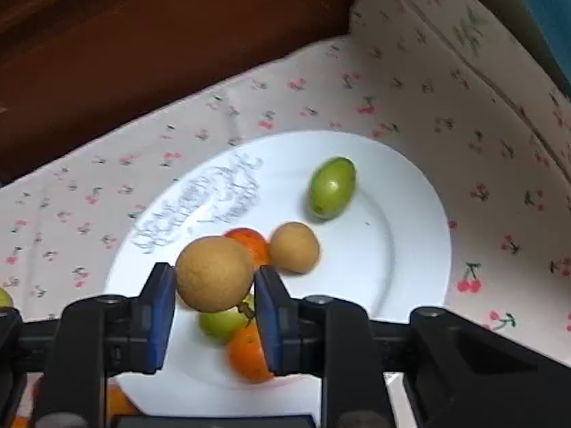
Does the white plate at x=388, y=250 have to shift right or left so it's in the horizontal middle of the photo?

Left.

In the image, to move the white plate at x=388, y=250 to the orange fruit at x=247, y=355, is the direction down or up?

Down.

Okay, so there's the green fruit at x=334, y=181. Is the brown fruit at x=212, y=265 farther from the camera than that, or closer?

Closer.

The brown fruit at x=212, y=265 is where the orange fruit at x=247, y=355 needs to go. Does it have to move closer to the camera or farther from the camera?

Closer.

